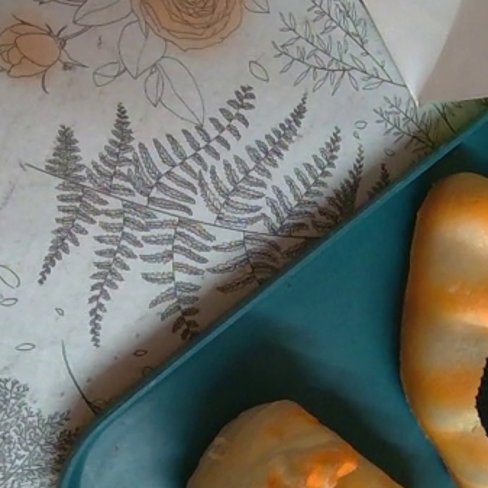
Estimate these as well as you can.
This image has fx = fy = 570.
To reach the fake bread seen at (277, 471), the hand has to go right.
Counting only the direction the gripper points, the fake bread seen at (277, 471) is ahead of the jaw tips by 4 centimeters.
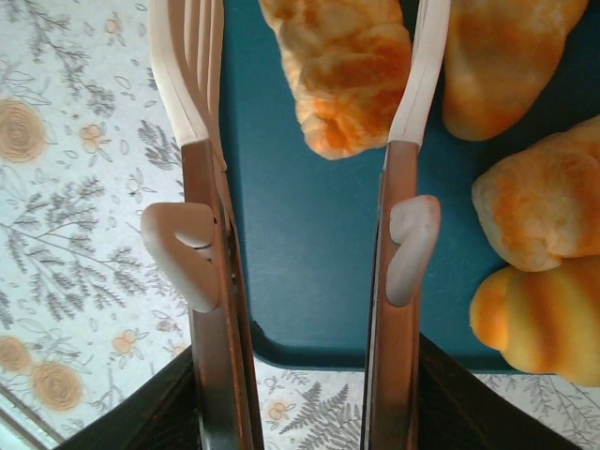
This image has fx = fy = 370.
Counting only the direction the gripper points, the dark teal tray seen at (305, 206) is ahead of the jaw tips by 13 centimeters.
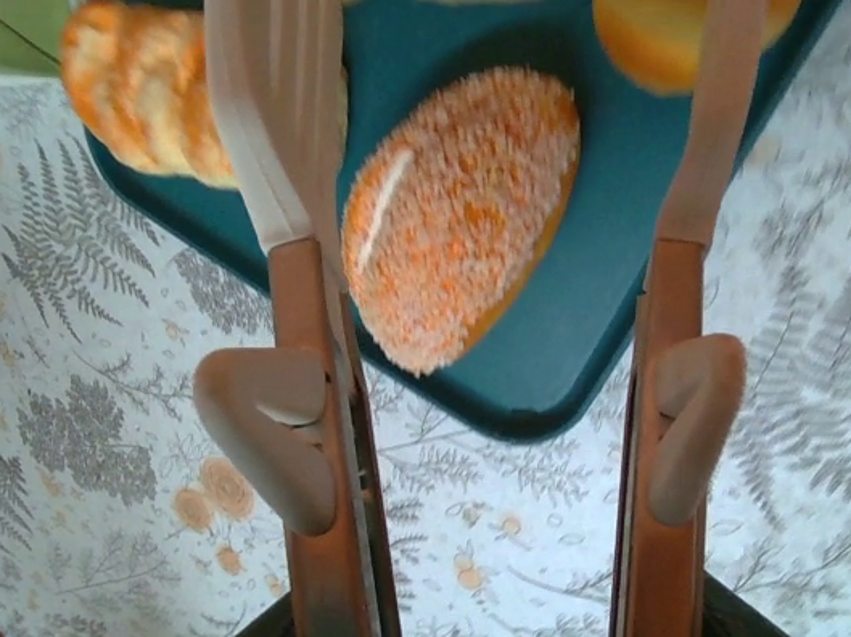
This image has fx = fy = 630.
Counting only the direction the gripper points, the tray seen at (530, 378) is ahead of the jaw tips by 16 centimeters.
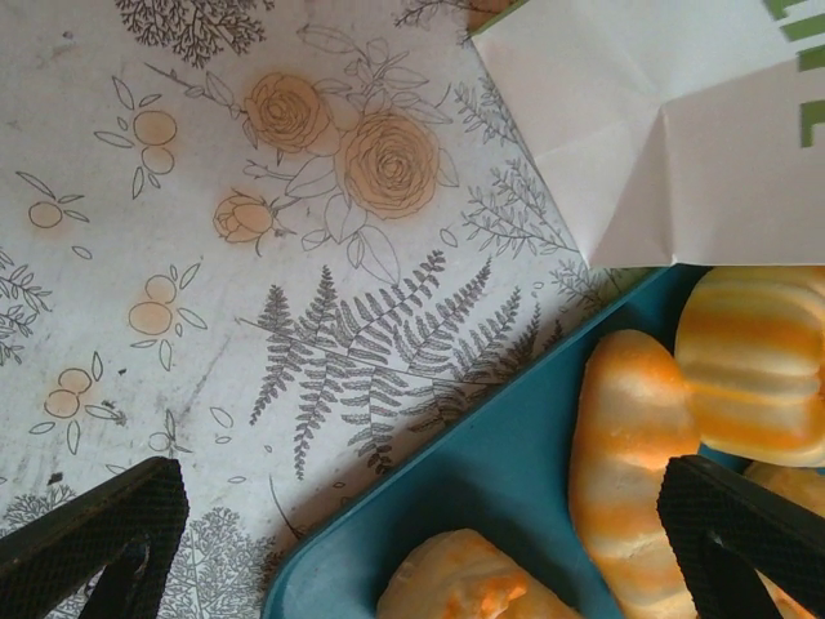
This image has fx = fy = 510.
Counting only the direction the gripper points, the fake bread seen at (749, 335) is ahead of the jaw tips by 10 centimeters.
